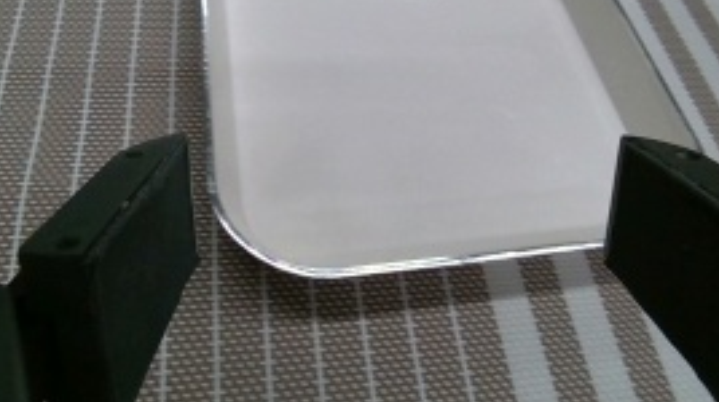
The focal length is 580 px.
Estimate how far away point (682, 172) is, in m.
0.083
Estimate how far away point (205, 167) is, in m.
0.173
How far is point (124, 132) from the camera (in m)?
0.175
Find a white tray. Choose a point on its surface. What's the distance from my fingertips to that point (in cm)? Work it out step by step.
Where the fingertips would meet: pixel (401, 175), depth ≈ 11.4 cm
White tray: pixel (433, 76), depth ≈ 20.6 cm
Forward = object depth − fingertip depth = 20.6 − 11.4 = 9.2 cm
Right of the fingertips ≈ 1.9 cm
Down from the fingertips ≈ -2.9 cm
Straight-line distance = √(forward² + right² + down²) = √(9.2² + 1.9² + (-2.9)²) = 9.8 cm
